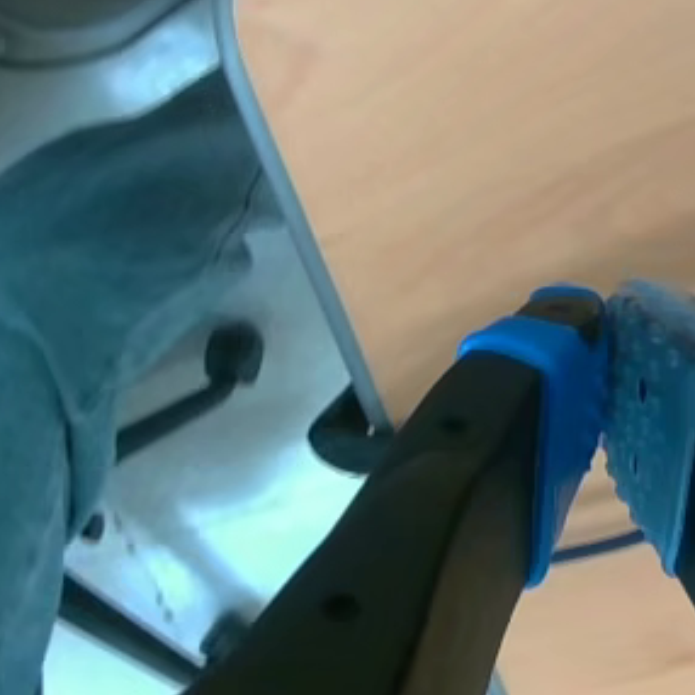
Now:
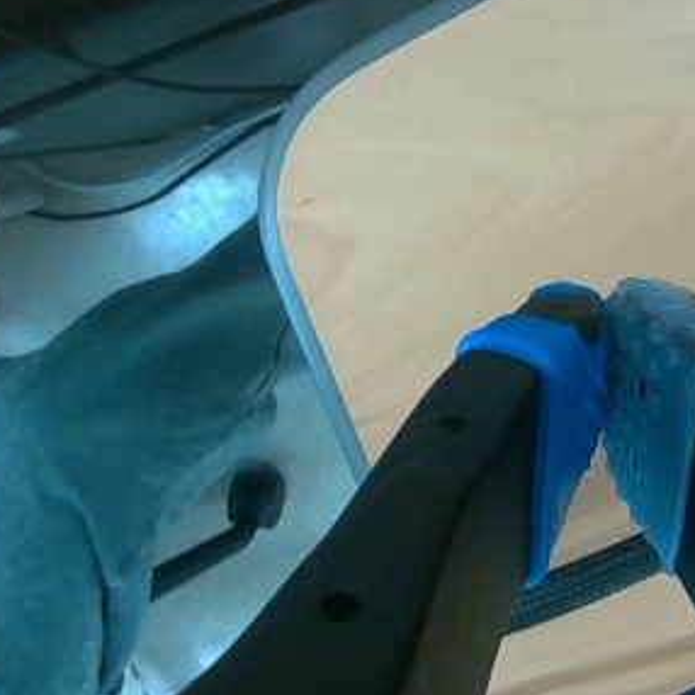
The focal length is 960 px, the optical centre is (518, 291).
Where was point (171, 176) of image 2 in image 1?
[139, 21]
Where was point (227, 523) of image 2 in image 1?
[204, 379]
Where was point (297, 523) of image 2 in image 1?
[277, 381]
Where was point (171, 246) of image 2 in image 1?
[139, 94]
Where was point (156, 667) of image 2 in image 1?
[138, 517]
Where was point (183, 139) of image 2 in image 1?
out of view
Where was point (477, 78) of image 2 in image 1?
out of view
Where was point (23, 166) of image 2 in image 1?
out of view
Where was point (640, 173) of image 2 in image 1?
out of view
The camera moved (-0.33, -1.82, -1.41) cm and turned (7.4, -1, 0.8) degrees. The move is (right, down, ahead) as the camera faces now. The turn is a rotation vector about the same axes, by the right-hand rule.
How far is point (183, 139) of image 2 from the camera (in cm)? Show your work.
In image 1: out of view, so can't triangulate
Estimated depth ≈ 105.8 cm
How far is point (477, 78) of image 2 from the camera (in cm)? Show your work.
In image 1: out of view, so can't triangulate
Estimated depth ≈ 29.7 cm
